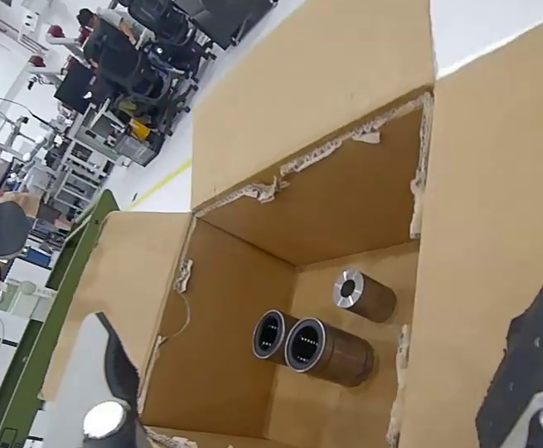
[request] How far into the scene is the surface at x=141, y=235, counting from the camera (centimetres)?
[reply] The camera is 46.8 centimetres from the surface at x=141, y=235.
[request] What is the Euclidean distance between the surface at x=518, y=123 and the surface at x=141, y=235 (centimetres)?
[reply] It's about 39.9 centimetres.
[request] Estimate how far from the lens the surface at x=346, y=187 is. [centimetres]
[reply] Depth: 33.3 centimetres.
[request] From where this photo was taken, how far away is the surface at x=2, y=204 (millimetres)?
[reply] About 444 millimetres.
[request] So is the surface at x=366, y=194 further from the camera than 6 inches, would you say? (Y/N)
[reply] Y
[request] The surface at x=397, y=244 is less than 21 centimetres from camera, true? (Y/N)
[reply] N
